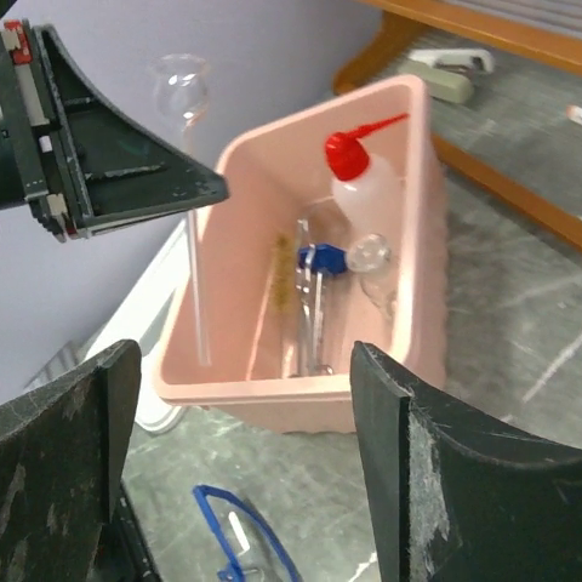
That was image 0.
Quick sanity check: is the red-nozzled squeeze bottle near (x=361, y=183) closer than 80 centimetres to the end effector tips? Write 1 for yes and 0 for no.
1
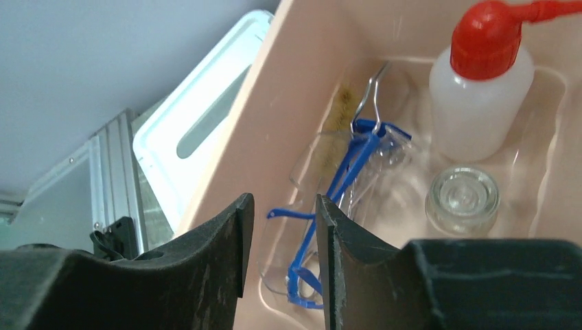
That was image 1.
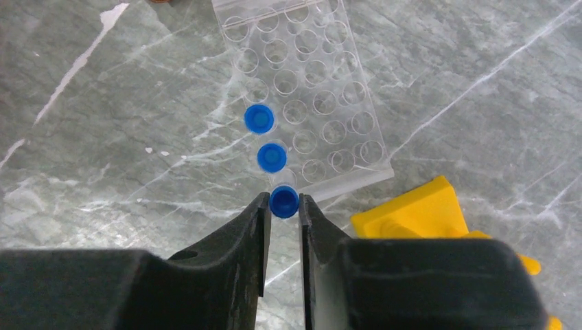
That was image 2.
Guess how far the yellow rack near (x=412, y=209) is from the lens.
~21.0 centimetres
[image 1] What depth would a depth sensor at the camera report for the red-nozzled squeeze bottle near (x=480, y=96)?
~17.9 centimetres
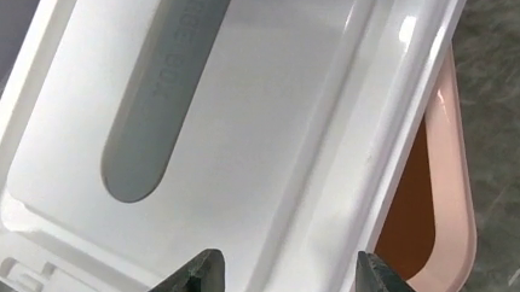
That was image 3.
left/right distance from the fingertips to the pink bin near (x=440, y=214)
5.2 centimetres right
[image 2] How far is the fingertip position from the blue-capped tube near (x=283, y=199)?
~1.1 centimetres
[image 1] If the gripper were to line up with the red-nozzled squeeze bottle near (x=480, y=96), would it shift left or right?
right
